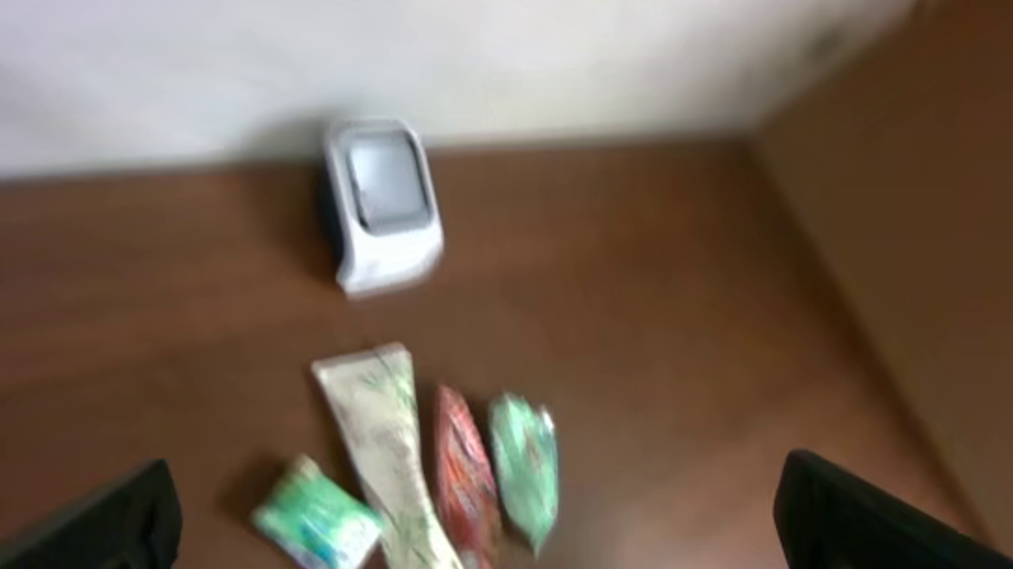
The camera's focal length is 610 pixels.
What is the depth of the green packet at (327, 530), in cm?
41.0
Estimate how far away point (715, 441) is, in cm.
68.2
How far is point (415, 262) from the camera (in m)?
0.536
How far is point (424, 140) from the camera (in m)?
0.648
